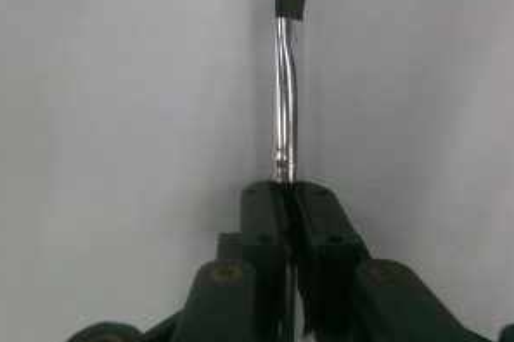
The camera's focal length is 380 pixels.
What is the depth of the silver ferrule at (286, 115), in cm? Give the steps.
Physical size ≈ 4.1 cm
Endpoints: (286, 182), (288, 19)
Size in the image = √((288 - 286)² + (182 - 19)²) = 163 px
Distance from the camera = focal length · physical size / size in the image = 380 · 4.1 / 163 = 9.6 cm
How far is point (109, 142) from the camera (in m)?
0.098
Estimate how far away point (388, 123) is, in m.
0.102
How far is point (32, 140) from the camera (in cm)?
9.7
